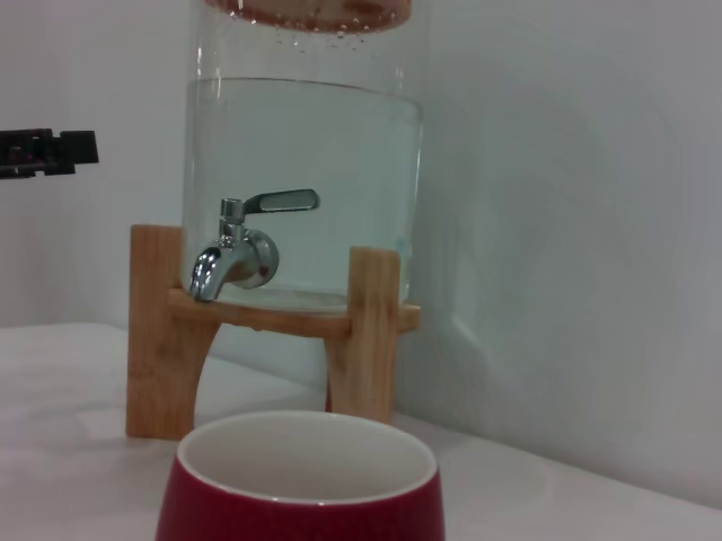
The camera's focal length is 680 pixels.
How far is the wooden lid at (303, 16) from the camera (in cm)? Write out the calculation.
Actual span ≈ 10.0 cm
Endpoints: (239, 16), (408, 16)
Span in pixels = 408 − 239 = 169 px
Distance = focal length × actual span ÷ span in pixels = 680 × 10.0 ÷ 169 = 40.2 cm
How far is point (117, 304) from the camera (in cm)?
84.0
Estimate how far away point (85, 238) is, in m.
0.878
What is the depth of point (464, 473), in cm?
44.7
